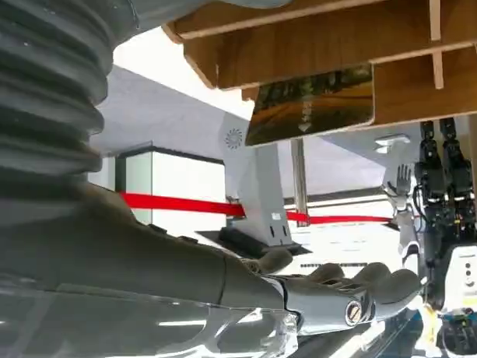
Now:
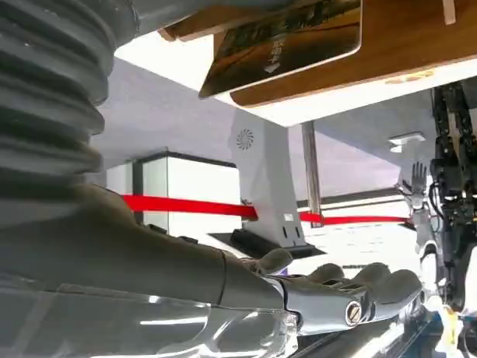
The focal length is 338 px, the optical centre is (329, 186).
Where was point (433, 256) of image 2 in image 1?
[415, 256]
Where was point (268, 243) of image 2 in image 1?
[256, 242]
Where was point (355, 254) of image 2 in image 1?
[339, 252]
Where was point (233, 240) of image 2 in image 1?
[221, 239]
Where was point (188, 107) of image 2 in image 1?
[177, 103]
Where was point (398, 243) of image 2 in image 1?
[381, 242]
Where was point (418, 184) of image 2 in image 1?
[402, 186]
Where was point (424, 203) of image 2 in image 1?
[408, 205]
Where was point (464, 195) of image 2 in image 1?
[447, 198]
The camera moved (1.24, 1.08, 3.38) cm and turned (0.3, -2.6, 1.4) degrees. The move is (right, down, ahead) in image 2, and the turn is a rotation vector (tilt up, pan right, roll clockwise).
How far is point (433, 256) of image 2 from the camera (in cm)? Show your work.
Match in image 1: (415, 256)
Lens distortion: small
Without the rotation = (415, 256) rotated by (-0.3, 2.6, -1.4) degrees = (433, 256)
Parallax in x = 433 - 433 = 0 px, too small to triangulate
Estimated depth ≈ 187.6 cm
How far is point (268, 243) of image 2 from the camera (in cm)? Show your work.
Match in image 1: (256, 242)
Lens distortion: small
Without the rotation = (256, 242) rotated by (-0.3, 2.6, -1.4) degrees = (273, 245)
Parallax in x = 273 - 268 = 5 px, too small to triangulate
Estimated depth ≈ 134.3 cm
